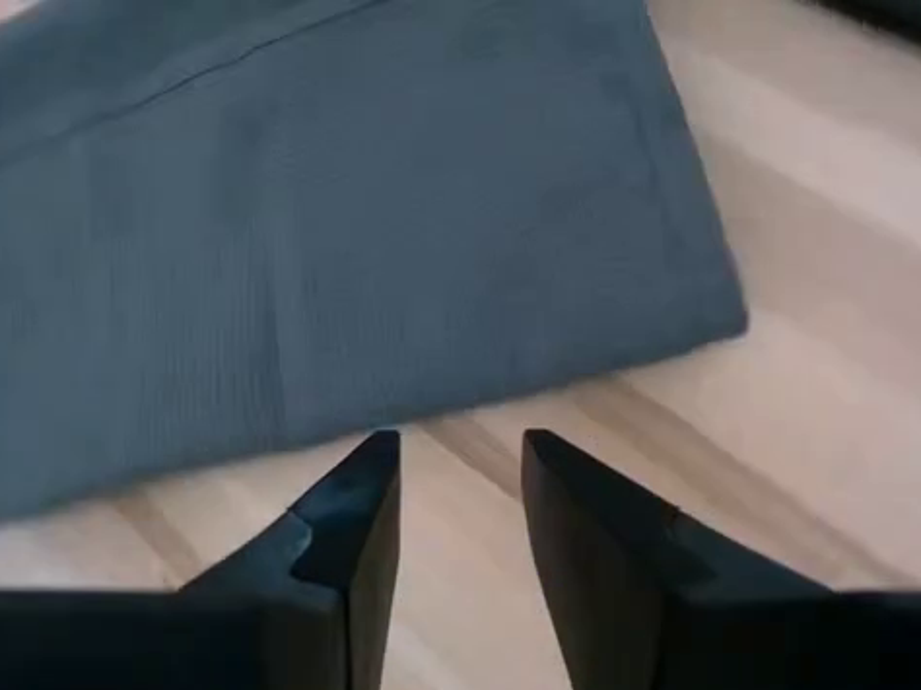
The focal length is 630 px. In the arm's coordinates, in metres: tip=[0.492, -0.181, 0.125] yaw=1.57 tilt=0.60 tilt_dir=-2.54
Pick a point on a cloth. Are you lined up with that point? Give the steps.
Cloth: at (249, 226)
Spot straight below the gripper: (567, 442)
Error right in the image ~ -0.125 m
Error up in the image ~ 0.089 m
Image right, in the arm's axes = (cos(yaw), sin(yaw)) = (cos(1.57), sin(1.57)) = (0.001, 1.000)
Image up, in the arm's axes = (-sin(yaw), cos(yaw)) = (-1.000, 0.001)
Move = error right * image right + error up * image up = -0.125 * (0.001, 1.000) + 0.089 * (-1.000, 0.001) = (-0.089, -0.125) m
Goal = tip + move = (0.492, -0.181) + (-0.089, -0.125) = (0.403, -0.306) m
Length of the move = sqrt((-0.089)**2 + (-0.125)**2) = 0.153 m
Lined up (within 0.02 m)? 0.153 >= 0.02, so no
